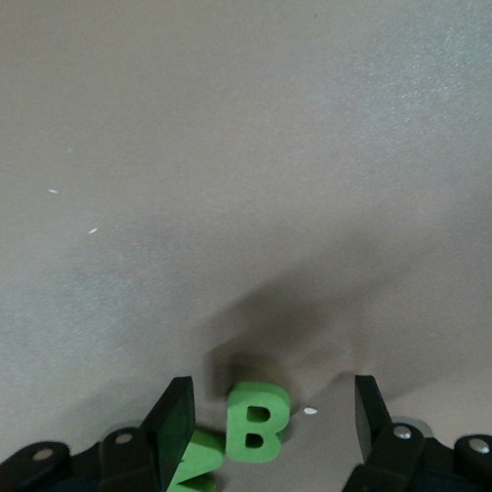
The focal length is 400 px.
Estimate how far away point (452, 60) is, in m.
0.14
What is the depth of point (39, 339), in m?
0.16
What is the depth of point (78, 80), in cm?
15.0
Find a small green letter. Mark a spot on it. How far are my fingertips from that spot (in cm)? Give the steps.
Where the fingertips would meet: at (273, 392), depth ≈ 16.4 cm
Small green letter: at (259, 405), depth ≈ 15.1 cm
Ahead = object depth - fingertip depth = 15.1 - 16.4 = -1.3 cm
Right of the fingertips ≈ -0.4 cm
Down from the fingertips ≈ 0.1 cm
Distance = sqrt(ahead^2 + right^2 + down^2) = sqrt((-1.3)^2 + (-0.4)^2 + 0.1^2) = 1.4 cm
